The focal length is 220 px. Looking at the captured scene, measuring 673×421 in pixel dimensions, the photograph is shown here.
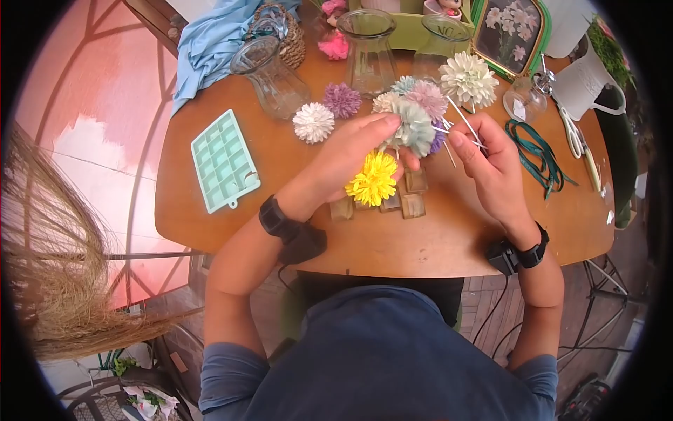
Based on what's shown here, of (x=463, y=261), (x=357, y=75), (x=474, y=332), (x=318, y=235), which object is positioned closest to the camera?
(x=318, y=235)

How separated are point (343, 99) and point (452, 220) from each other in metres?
0.24

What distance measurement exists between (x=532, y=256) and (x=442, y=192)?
0.562ft

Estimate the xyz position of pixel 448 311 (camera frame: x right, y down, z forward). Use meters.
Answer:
(0.294, 0.252, 0.447)

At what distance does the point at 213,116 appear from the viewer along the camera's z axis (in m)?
0.40

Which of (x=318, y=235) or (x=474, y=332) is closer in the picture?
(x=318, y=235)

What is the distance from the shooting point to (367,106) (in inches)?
12.83

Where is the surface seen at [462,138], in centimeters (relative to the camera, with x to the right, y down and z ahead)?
(12.4, -7.0, 17.0)

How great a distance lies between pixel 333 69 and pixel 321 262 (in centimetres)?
36.2

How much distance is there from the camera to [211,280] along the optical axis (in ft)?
0.92

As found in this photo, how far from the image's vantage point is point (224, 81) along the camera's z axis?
0.41m

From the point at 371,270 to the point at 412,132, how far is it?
20.6 cm

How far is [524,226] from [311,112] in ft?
1.08

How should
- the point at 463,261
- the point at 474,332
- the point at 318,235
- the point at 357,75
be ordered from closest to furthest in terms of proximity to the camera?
the point at 318,235, the point at 463,261, the point at 357,75, the point at 474,332

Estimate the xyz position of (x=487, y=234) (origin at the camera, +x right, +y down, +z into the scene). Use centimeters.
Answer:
(24.5, 3.5, 27.4)

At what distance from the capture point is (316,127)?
0.994 ft

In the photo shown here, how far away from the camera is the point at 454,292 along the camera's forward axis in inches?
18.75

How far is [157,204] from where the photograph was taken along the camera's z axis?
0.42 m

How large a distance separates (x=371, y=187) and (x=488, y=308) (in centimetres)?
125.3

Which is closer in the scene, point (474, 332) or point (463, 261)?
point (463, 261)

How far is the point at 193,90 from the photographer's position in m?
0.38

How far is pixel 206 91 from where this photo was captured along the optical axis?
424 mm
